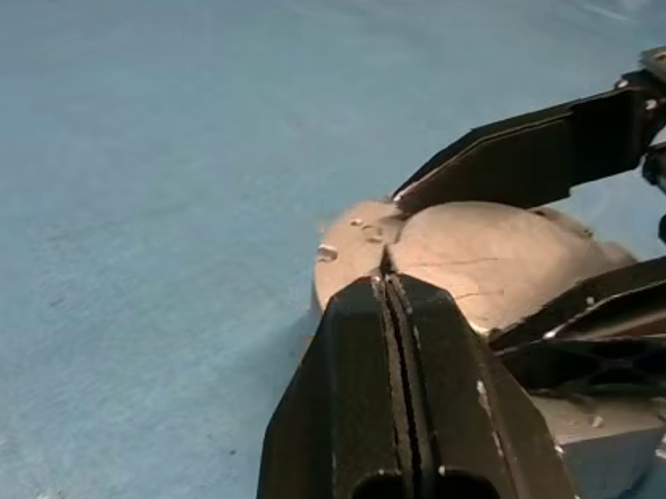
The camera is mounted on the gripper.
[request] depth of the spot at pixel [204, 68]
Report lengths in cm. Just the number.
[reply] 31.7
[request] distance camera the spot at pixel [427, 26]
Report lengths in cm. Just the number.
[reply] 41.8
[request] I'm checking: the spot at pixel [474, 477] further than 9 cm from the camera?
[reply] No.
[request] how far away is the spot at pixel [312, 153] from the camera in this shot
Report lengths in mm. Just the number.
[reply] 264
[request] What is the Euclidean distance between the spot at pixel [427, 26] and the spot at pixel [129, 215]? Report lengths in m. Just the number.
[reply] 0.279
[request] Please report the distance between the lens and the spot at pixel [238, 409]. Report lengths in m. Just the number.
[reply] 0.163
